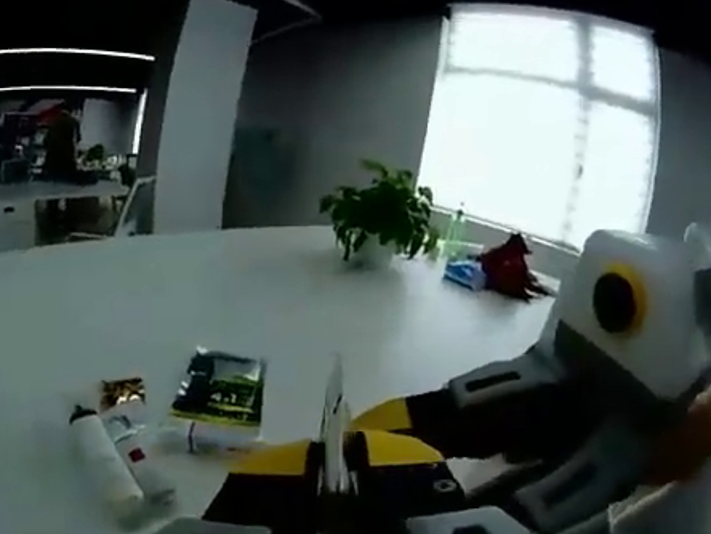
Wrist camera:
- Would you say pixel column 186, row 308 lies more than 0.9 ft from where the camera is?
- yes
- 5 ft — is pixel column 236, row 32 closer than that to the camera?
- no
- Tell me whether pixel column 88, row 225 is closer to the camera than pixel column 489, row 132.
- no
